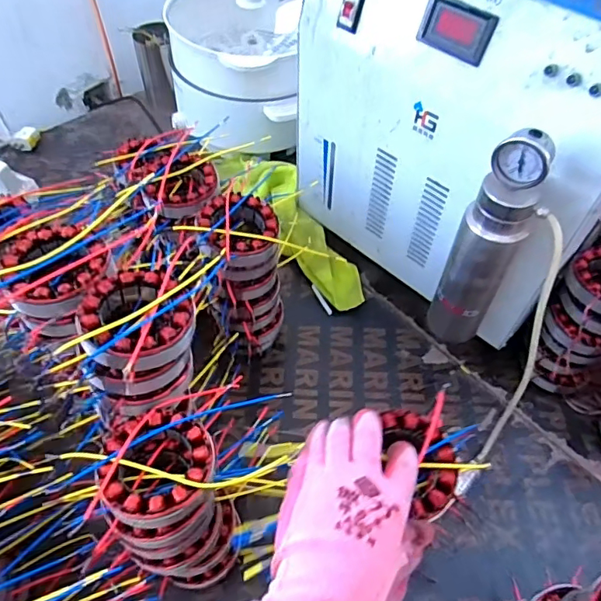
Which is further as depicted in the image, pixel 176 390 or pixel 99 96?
pixel 99 96

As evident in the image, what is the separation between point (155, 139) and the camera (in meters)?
0.66

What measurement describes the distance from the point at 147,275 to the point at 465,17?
359 mm

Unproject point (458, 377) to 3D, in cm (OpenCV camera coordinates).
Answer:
(20.8, 10.2, 66.4)

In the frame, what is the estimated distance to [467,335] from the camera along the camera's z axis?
0.58 meters

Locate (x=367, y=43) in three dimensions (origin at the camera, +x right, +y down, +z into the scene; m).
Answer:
(0.070, -0.266, 0.522)

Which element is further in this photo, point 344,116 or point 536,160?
point 344,116

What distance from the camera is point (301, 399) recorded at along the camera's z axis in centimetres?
65.7

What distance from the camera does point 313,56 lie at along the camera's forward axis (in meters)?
0.58

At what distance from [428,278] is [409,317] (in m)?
0.07

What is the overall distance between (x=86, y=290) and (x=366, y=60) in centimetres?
36.7

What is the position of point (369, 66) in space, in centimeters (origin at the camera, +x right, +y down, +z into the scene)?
(7.3, -24.7, 53.3)

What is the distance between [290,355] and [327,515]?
397 mm

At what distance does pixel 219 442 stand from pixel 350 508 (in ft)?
0.97

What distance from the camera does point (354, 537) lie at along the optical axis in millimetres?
292

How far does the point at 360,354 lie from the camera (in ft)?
2.28

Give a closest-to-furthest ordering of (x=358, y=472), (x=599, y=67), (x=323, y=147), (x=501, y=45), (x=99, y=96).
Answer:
(x=358, y=472) < (x=599, y=67) < (x=501, y=45) < (x=323, y=147) < (x=99, y=96)

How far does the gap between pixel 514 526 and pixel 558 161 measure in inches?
15.51

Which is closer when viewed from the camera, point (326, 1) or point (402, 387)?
point (326, 1)

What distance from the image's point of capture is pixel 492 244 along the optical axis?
1.554ft

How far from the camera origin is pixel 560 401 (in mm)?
638

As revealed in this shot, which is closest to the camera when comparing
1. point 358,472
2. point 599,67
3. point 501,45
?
point 358,472

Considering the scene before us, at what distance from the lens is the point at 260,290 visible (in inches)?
22.64
